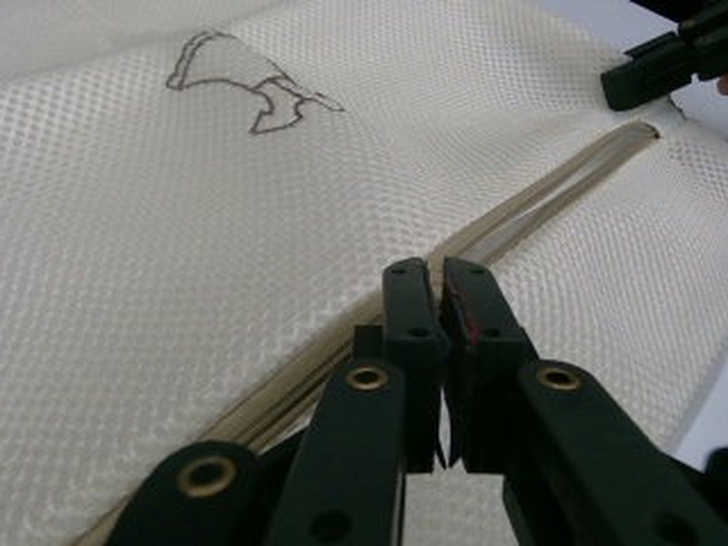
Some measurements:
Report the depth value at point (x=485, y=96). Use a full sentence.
From the viewpoint of this photo, point (x=485, y=96) is 10.6 in away.
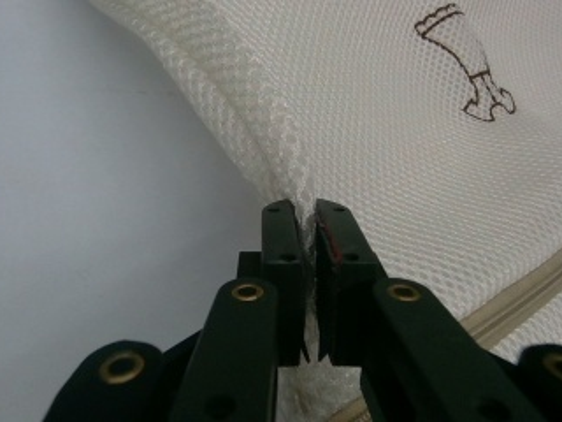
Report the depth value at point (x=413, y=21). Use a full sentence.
From the viewpoint of this photo, point (x=413, y=21) is 8.8 in away.
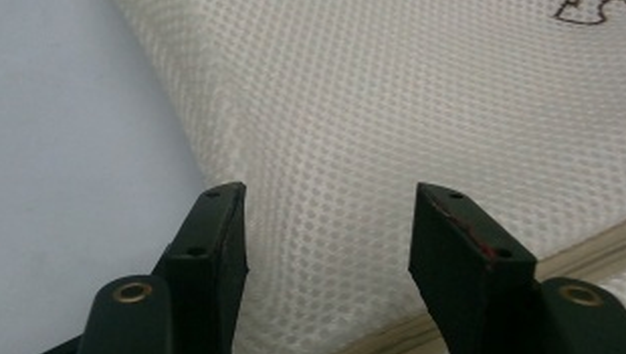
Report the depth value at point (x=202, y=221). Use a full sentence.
From the viewpoint of this photo, point (x=202, y=221) is 3.3 in away.
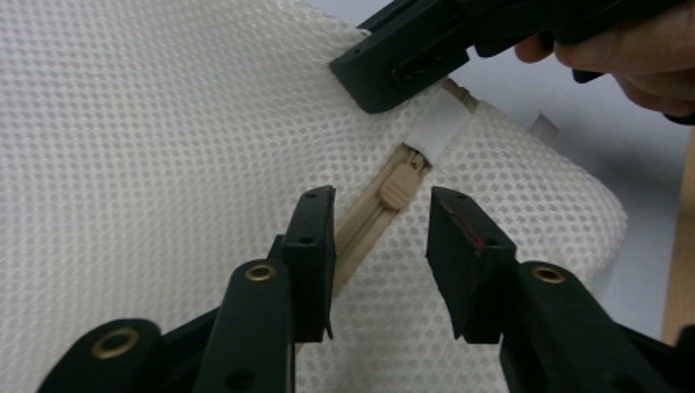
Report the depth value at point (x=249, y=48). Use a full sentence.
From the viewpoint of this photo, point (x=249, y=48) is 5.5 in away.
